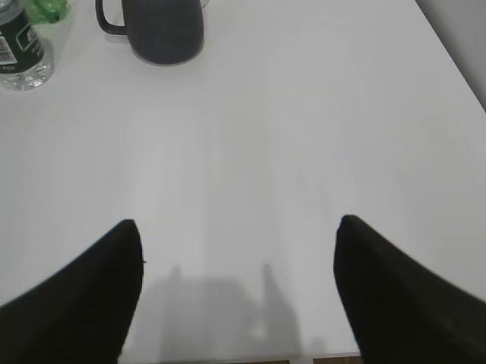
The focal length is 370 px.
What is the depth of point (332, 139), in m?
0.375
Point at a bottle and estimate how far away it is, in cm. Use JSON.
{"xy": [26, 67], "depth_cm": 37.5}
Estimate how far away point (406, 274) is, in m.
0.084
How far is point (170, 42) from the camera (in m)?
0.402
